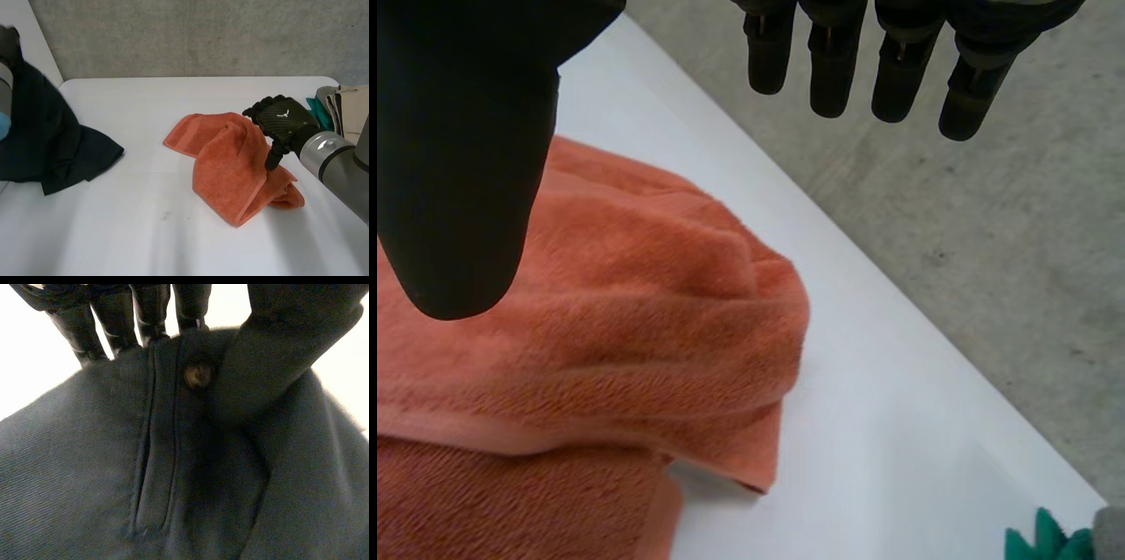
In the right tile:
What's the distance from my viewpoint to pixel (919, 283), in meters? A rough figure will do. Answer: 0.67
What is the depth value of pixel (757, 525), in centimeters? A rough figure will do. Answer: 26
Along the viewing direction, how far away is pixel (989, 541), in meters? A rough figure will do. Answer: 0.37
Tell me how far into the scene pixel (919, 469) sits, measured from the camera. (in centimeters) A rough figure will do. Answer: 38
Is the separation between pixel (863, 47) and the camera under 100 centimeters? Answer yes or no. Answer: yes
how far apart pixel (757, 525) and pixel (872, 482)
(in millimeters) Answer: 119
